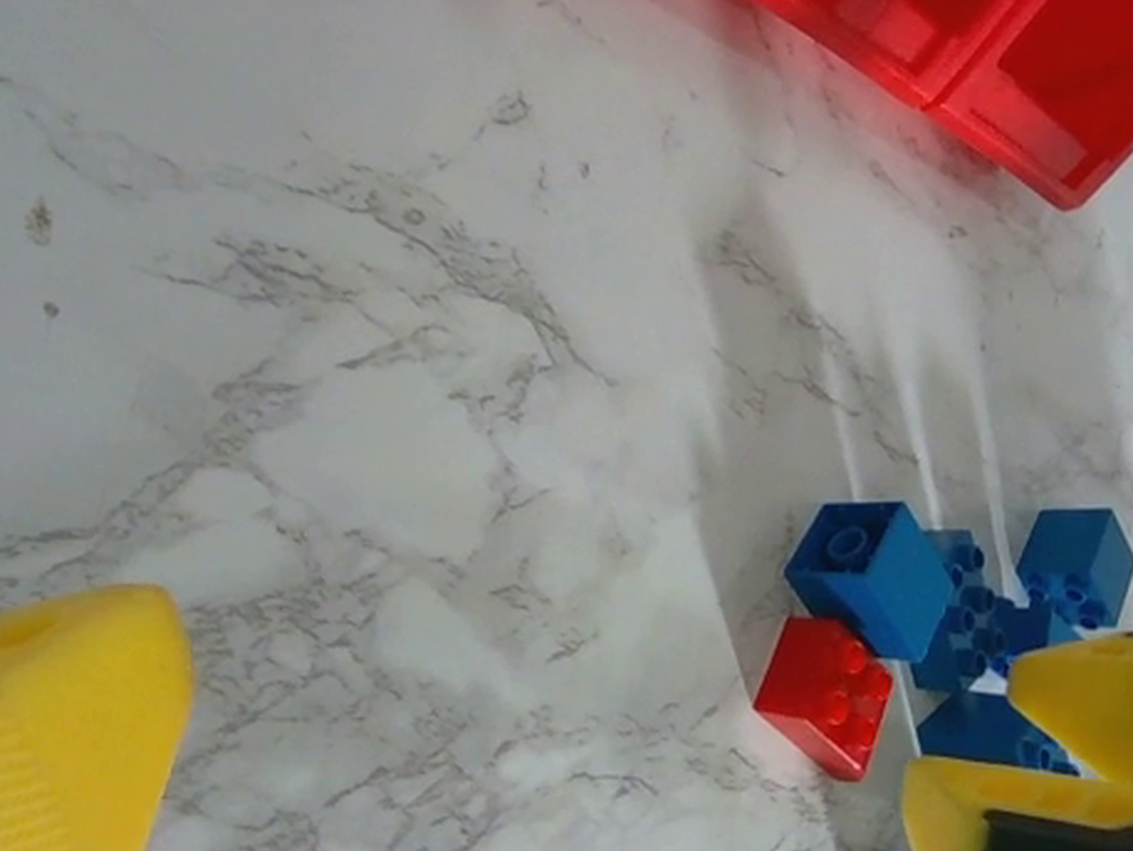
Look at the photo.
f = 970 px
1. In photo terms, if a rope tied to the blue lego located at (867, 567) is pulled rightwards, does the blue lego located at (867, 567) move away from the centre or toward the centre? Format: JSON
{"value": "away from the centre"}
2. Of the two upright gridlines in a rule-of-thirds overlay, which one, left or right, is closer to the blue brick located at (970, 726)? Format: JSON
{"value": "right"}
3. Of two statements, 'the blue lego located at (867, 567) is left of the centre' and 'the blue lego located at (867, 567) is right of the centre', which is true, the first or the second? Format: JSON
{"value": "the second"}
